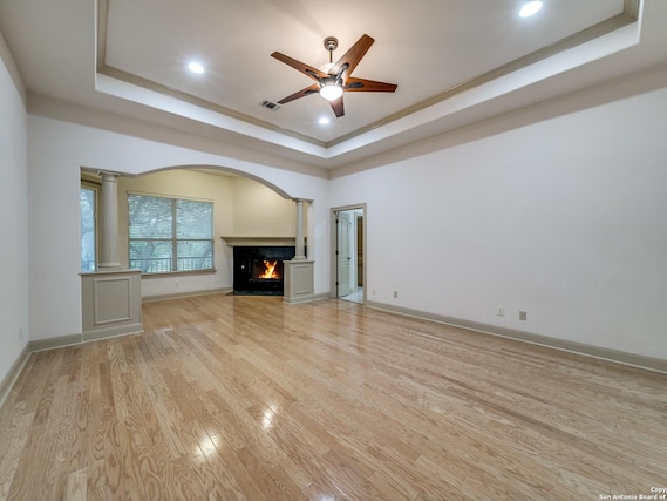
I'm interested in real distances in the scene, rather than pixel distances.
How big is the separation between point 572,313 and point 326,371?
2.95m

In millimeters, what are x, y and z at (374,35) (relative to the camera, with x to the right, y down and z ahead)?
(390, -2103, 2606)

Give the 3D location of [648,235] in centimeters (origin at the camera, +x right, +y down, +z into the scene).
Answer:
(319, -15, 281)

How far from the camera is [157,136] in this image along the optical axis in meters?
3.83

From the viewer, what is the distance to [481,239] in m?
3.90

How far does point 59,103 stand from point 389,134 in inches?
174

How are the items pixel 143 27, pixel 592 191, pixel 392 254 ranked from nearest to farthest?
pixel 143 27
pixel 592 191
pixel 392 254

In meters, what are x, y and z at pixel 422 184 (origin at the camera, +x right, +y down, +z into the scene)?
(1.49, -1.11, 4.55)

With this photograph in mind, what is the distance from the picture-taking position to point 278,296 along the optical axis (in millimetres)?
6521

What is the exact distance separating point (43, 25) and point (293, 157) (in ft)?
12.0

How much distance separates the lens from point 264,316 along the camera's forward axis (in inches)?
184

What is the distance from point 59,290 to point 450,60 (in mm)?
5339

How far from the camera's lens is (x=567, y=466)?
1.55m

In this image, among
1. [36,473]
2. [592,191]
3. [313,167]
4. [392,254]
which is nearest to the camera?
[36,473]

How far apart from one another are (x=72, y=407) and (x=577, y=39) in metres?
5.55

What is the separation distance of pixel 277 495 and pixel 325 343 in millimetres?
2073

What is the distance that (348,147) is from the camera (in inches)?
196

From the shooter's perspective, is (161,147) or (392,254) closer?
(161,147)

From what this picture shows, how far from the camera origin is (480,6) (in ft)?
7.58

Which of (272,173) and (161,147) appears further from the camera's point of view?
(272,173)

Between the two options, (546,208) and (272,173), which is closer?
(546,208)

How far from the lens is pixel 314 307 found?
5292 millimetres

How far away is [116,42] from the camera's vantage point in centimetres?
257
